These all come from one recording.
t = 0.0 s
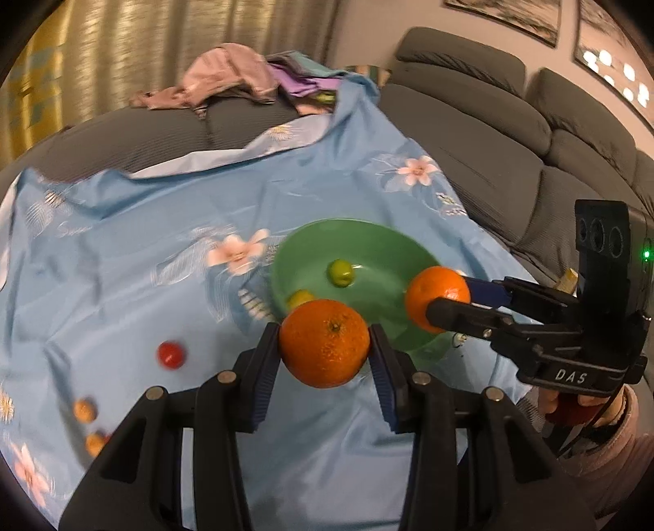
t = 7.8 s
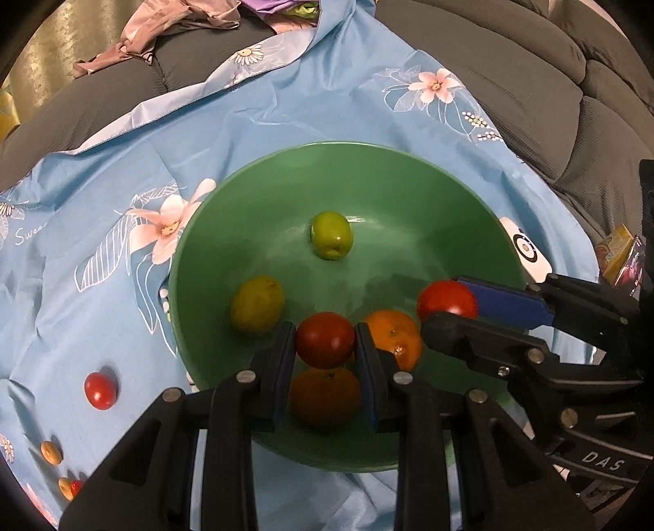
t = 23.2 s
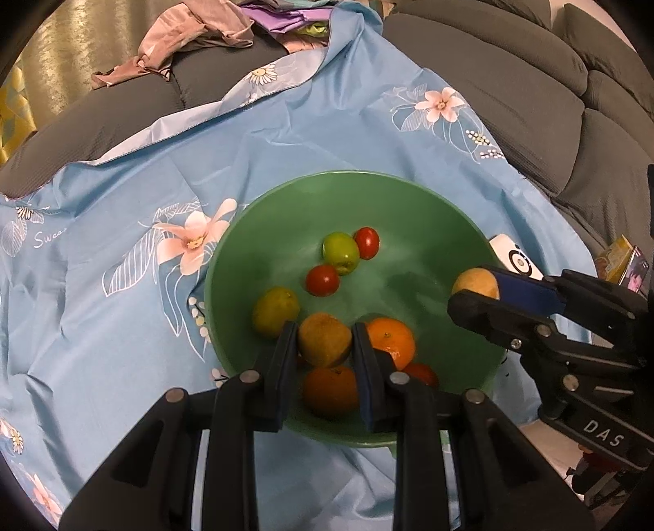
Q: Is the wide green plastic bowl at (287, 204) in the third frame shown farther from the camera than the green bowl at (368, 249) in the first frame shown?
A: No.
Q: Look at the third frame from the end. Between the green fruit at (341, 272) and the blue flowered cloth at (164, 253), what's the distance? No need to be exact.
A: Around 27 cm.
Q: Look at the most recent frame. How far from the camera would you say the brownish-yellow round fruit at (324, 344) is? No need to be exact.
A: Around 10 cm.
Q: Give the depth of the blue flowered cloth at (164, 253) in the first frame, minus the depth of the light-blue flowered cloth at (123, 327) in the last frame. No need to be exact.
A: 13 cm.
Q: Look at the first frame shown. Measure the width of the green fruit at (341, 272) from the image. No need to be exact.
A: Around 4 cm.
